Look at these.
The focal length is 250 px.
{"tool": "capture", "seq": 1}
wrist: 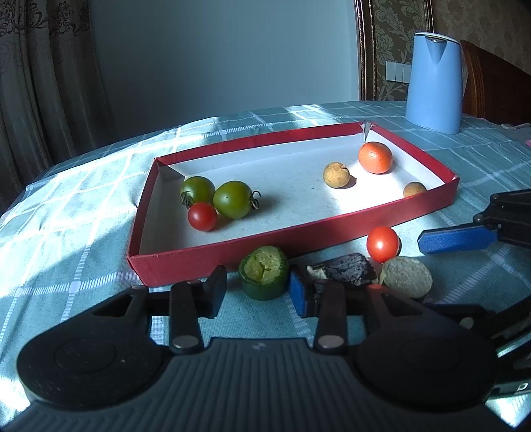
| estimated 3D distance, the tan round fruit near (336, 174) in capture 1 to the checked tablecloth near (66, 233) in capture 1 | 32.0 centimetres. |
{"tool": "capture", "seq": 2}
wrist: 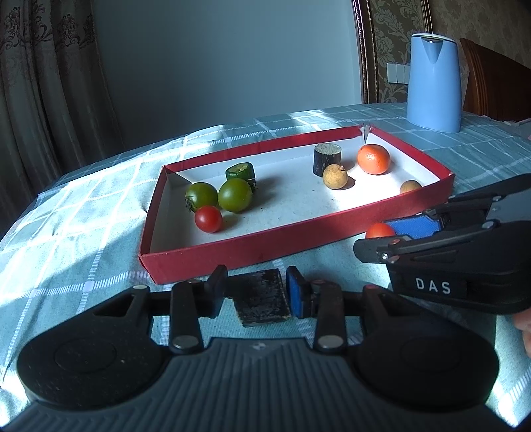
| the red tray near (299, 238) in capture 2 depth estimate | 18.3 centimetres. |
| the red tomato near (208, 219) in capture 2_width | 2.6 centimetres. |
